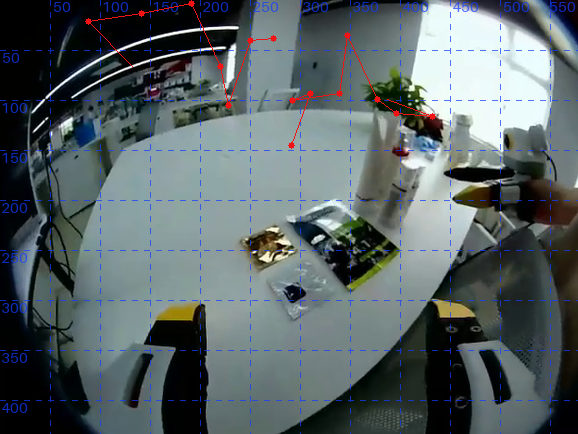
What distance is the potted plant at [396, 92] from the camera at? 75.6 cm
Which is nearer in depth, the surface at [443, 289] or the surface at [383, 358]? the surface at [383, 358]
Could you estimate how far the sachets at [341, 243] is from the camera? 28.6 cm
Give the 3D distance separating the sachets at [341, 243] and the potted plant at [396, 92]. 95.4 cm
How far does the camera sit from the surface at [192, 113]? 336.8 cm
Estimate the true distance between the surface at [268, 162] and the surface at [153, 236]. 33.2 cm
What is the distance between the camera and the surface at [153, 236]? 28.5 cm
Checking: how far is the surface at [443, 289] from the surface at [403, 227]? 13.9 cm
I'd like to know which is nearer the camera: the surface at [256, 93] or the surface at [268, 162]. the surface at [268, 162]
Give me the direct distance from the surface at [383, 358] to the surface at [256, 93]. 288.8 cm
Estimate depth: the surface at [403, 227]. 32.1 cm
